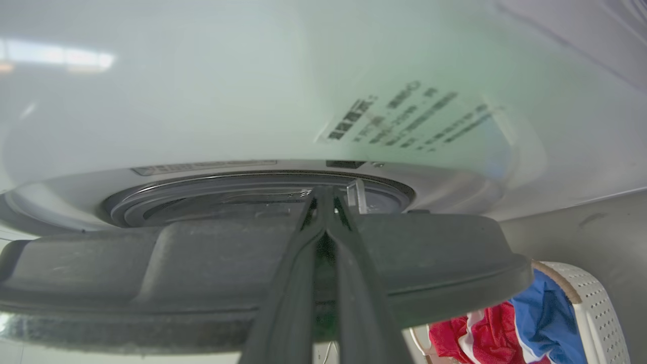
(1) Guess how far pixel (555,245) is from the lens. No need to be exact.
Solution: Roughly 17 in.
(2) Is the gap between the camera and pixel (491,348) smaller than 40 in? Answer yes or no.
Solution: Yes.
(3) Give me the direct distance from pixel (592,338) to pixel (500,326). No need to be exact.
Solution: Roughly 7 in.
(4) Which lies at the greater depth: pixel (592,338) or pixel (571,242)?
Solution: Pixel (571,242).
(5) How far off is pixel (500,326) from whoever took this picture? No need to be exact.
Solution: Roughly 17 in.
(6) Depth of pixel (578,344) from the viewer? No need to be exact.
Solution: Roughly 12 in.
